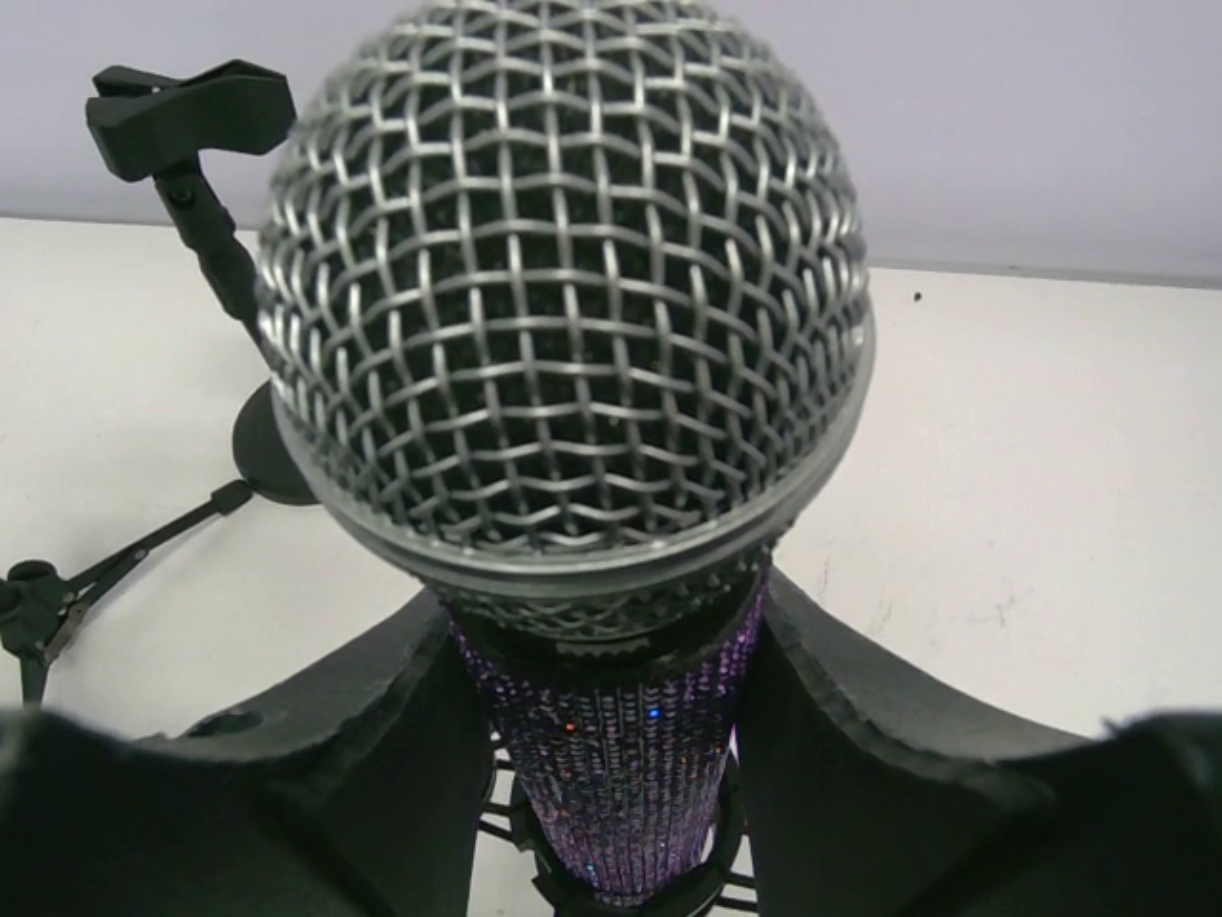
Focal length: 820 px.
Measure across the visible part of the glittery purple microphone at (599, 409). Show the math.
True span ≈ 5.1 cm
Edges: (381, 553), (859, 238)
Apparent span = √((859 - 381)² + (553 - 238)²) = 572 px
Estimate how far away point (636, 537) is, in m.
0.07
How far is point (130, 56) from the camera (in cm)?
57.5
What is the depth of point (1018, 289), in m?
0.54
